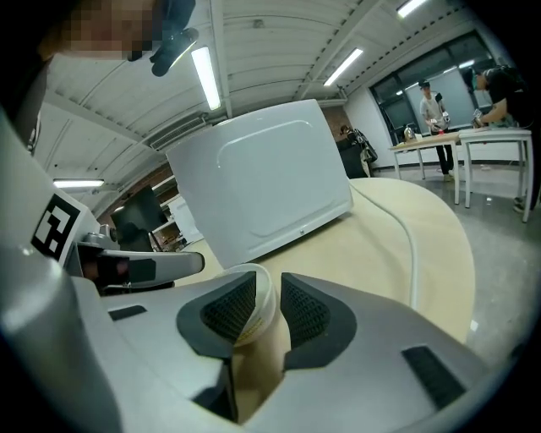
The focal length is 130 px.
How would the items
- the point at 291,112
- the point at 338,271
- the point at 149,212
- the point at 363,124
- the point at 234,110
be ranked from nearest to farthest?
the point at 338,271
the point at 291,112
the point at 149,212
the point at 234,110
the point at 363,124

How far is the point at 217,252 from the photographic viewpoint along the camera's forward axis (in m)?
0.217

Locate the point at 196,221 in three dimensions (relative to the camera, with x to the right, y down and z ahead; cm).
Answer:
(-12.2, 1.3, 20.2)

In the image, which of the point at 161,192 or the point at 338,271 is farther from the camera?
the point at 161,192

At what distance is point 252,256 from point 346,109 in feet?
17.858

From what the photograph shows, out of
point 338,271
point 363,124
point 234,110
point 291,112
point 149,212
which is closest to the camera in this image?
point 338,271

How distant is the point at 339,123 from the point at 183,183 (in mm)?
4953

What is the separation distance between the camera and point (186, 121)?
6.406 feet

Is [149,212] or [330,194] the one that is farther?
[149,212]

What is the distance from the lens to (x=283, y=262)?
8.39 inches

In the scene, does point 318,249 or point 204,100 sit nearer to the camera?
point 318,249

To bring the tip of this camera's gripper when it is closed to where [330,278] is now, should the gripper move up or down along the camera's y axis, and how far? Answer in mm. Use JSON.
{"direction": "down", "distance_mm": 29}

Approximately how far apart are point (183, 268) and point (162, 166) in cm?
398.3

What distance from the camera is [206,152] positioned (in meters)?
0.184

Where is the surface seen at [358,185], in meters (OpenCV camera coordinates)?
(0.361, -0.111, 0.442)

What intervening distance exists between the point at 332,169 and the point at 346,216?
113mm

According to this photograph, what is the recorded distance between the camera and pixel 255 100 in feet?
8.083

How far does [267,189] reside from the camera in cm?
21.3

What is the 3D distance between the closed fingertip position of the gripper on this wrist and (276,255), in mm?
136

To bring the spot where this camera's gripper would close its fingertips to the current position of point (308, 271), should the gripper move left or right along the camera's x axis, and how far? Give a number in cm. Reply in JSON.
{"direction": "right", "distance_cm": 6.4}

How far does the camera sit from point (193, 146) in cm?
17.8

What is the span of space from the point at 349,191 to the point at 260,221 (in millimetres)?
196

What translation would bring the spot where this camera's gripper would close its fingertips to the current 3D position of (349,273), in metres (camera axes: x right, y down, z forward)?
(0.108, 0.022, 0.028)

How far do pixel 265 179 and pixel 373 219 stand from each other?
222 millimetres

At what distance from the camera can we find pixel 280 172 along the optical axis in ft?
0.692

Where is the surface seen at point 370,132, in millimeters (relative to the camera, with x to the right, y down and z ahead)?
(3215, -2550, 2979)

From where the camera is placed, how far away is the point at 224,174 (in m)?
0.196
